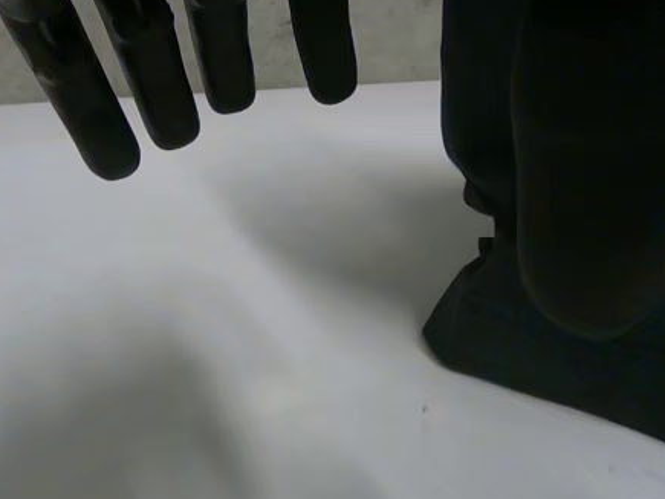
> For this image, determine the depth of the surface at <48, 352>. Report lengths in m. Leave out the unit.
0.256
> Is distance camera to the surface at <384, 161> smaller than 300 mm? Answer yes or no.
No.
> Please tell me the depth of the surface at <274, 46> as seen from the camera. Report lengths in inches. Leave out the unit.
28.2
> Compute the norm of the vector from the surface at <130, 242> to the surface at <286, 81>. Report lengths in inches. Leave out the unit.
18.4
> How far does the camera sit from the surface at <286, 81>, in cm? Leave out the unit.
74.1
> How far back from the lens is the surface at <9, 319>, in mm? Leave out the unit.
267
